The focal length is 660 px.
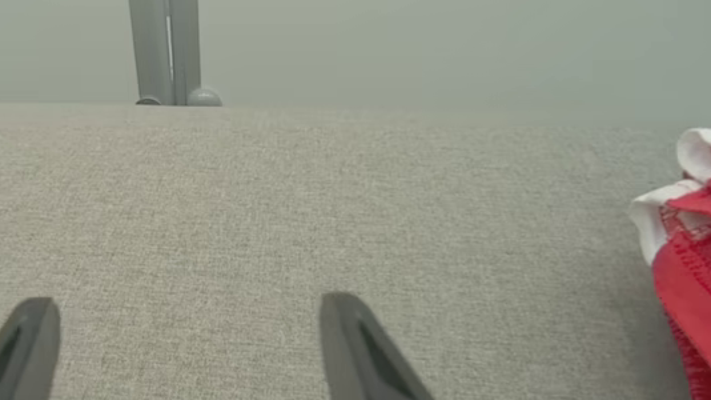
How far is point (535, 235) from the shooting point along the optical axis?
0.309 metres

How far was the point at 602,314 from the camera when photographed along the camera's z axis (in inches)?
10.67

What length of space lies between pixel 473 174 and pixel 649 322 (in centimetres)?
10.7

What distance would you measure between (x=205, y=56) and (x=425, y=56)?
0.668ft

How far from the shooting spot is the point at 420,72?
66.2cm

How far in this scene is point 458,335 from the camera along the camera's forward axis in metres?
0.249

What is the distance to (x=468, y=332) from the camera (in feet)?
0.823

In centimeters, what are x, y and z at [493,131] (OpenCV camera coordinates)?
(7.0, -3.6, 39.2)

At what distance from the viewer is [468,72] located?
665 mm

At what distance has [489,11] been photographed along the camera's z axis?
0.641 m

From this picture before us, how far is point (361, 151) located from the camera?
35.8cm

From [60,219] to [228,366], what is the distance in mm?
116

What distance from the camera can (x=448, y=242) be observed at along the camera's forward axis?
11.67 inches

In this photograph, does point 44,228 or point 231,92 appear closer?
point 44,228

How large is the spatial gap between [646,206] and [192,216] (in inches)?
6.61

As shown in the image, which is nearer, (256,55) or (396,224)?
(396,224)

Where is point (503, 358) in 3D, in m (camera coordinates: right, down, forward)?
(0.049, 0.055, 0.243)

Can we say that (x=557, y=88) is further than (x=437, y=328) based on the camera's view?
Yes

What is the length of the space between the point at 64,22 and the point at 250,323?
501mm

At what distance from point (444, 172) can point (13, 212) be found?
20.8 cm

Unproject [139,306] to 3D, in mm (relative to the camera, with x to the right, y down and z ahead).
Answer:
(-79, 39, 235)
